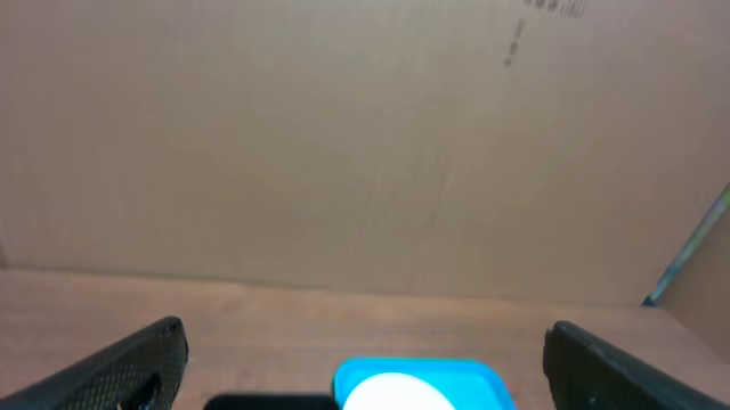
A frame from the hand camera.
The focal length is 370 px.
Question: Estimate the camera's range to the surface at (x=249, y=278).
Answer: The surface at (x=249, y=278) appears at a camera distance of 781 millimetres.

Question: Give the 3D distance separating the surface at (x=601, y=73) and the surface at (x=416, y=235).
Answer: Straight-line distance, the surface at (x=601, y=73) to the surface at (x=416, y=235): 469 millimetres.

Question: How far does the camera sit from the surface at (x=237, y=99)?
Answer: The depth at the surface at (x=237, y=99) is 619 millimetres.

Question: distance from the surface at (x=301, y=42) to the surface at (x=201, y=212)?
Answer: The surface at (x=301, y=42) and the surface at (x=201, y=212) sit about 361 millimetres from each other.

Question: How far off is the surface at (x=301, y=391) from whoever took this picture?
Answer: The estimated depth of the surface at (x=301, y=391) from the camera is 589 millimetres.

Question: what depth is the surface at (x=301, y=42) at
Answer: The surface at (x=301, y=42) is at a depth of 593 millimetres.

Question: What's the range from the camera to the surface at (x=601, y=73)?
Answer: The surface at (x=601, y=73) is at a depth of 690 millimetres.

